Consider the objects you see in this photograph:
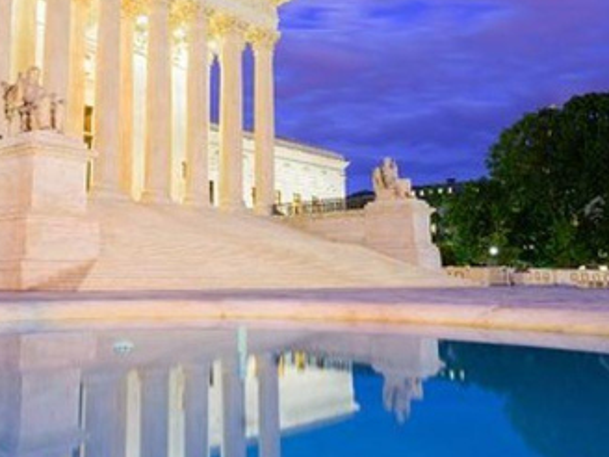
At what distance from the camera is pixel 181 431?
4.74m

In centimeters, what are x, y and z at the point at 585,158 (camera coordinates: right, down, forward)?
(1486, -395, 4020)

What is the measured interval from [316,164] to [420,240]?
33.4 meters

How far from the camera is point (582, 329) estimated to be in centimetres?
1043

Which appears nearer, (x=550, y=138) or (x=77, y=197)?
(x=77, y=197)

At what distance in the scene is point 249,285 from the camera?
65.7 ft

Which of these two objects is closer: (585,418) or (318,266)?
(585,418)

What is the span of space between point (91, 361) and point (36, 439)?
2890 mm

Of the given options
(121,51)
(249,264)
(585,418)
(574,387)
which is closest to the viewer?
(585,418)

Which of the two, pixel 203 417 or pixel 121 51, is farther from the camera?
pixel 121 51

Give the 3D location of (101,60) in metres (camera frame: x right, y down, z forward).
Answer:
(-9.13, -7.54, 29.08)

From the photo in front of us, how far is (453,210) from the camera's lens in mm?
46212

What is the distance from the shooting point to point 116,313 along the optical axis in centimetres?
1111

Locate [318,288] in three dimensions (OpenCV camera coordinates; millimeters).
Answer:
(264, 1605, 19164)

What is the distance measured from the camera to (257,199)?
37.1 metres

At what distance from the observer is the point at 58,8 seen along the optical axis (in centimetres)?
2676

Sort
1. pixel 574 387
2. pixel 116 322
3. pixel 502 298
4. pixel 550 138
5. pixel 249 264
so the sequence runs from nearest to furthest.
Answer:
1. pixel 574 387
2. pixel 116 322
3. pixel 502 298
4. pixel 249 264
5. pixel 550 138

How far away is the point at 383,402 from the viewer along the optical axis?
6173 millimetres

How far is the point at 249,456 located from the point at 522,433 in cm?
212

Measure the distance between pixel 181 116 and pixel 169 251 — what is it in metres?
18.7

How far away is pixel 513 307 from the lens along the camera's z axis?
36.7 feet

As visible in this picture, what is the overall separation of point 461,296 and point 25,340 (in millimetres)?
9697

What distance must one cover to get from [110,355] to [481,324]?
5775 mm
